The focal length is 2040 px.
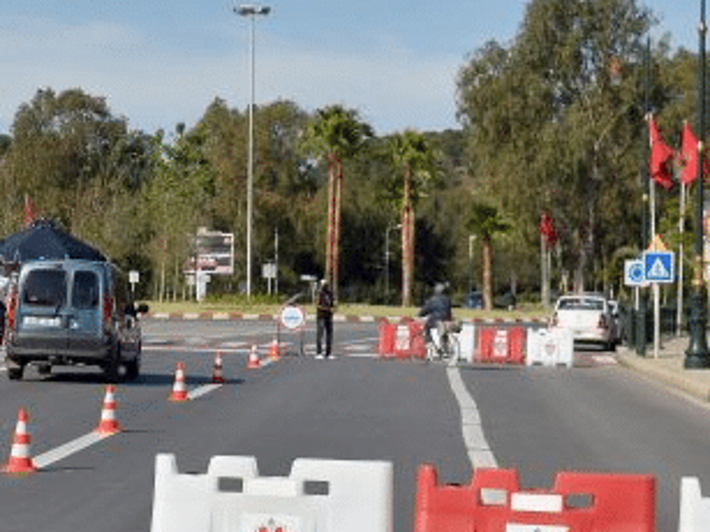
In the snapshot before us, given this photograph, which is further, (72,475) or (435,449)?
(435,449)

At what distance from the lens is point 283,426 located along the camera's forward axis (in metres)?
23.0

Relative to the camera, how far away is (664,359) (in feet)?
154

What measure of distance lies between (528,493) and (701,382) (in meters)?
26.8

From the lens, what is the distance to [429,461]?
1848cm

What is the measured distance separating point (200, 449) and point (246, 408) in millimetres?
6862

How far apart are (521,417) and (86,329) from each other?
27.7 feet

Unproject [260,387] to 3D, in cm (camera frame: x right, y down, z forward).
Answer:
(-148, 190, 3190)

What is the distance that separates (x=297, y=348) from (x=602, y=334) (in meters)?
9.14

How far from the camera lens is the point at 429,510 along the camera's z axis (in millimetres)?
8456

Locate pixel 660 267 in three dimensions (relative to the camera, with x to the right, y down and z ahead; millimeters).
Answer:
(6739, 28, 45156)

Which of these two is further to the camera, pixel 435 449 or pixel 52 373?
pixel 52 373

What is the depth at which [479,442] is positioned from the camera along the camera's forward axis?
21018mm

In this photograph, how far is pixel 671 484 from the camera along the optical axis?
655 inches

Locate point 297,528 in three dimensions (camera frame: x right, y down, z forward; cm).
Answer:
(-24, 109, 848)

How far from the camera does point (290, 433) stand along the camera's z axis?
22.0m

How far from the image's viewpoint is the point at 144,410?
25.2 metres

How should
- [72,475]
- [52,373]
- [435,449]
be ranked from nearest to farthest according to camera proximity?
[72,475]
[435,449]
[52,373]

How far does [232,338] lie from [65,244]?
20227 mm

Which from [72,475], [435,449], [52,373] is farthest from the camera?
[52,373]

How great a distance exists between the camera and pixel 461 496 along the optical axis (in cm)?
848

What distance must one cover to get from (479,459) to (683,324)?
53.9 metres
